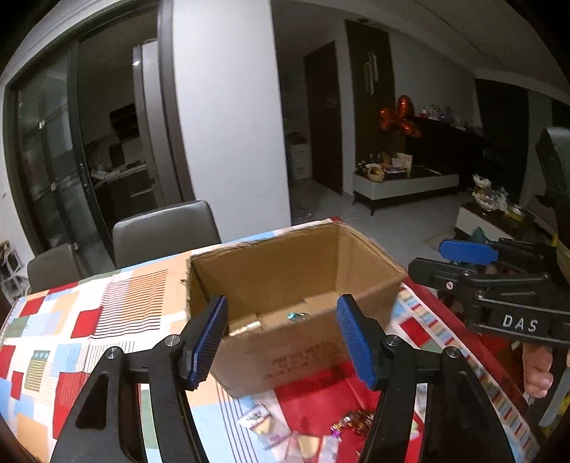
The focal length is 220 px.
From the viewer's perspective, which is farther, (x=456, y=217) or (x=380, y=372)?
(x=456, y=217)

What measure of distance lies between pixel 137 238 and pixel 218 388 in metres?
0.547

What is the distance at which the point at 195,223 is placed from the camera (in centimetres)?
63.1

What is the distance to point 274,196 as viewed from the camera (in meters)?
1.425

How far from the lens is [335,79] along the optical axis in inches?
82.94

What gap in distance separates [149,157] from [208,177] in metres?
0.527

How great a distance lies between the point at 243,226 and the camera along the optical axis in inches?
57.55

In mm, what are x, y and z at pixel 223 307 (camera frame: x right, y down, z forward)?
(-32, 36, 113)

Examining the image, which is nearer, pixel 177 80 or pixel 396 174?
pixel 177 80

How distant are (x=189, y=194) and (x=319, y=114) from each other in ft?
7.950

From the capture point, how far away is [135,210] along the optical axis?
2815mm

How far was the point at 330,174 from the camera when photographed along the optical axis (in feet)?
9.839

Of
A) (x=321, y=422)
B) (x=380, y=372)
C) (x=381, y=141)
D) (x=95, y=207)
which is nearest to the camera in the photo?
(x=380, y=372)

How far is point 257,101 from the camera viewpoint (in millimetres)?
1086

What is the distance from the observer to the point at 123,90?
2001 mm

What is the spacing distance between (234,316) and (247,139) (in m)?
1.120

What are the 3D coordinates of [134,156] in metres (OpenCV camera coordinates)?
(-2.422, -1.403, 2.788)

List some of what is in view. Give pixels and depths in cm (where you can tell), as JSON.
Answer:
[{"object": "patchwork tablecloth", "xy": [71, 320]}, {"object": "box", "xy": [292, 352], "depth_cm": 20.6}]
